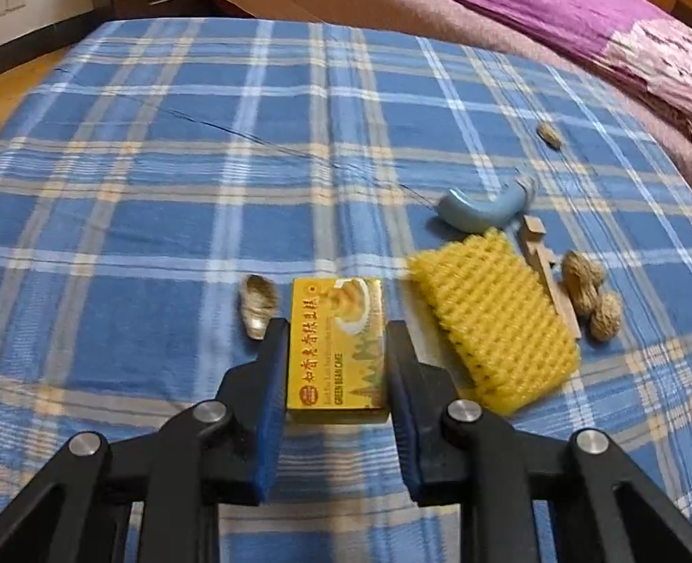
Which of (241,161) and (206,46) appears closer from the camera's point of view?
(241,161)

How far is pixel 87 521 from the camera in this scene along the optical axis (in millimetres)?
51

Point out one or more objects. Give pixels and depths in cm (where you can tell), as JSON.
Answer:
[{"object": "lone peanut", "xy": [550, 136], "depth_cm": 28.2}, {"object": "peanut shell", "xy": [259, 305], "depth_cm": 16.7}, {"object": "plaid cloth", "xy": [181, 153], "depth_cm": 22.0}, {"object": "yellow green-bean-cake box", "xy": [338, 347], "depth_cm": 11.4}, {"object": "yellow foam net", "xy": [492, 322]}]

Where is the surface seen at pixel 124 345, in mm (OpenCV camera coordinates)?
(-88, 28, 153)

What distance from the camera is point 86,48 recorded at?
0.910 feet

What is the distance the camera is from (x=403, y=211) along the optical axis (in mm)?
218

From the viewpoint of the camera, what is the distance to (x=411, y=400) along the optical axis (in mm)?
87

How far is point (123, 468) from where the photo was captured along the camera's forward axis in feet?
0.22

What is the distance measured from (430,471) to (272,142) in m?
0.21

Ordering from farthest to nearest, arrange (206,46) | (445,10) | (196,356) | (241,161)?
(445,10), (206,46), (241,161), (196,356)

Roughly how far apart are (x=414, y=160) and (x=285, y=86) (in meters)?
0.11

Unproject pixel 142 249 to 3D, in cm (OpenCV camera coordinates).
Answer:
(-9.4, -1.3, 18.0)

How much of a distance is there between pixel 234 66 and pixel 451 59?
0.652 feet

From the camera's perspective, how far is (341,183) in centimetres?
22.2

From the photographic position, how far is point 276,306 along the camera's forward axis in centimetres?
16.9

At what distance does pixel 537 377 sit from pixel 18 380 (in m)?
0.21

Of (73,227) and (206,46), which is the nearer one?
(73,227)

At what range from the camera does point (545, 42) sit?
0.69m
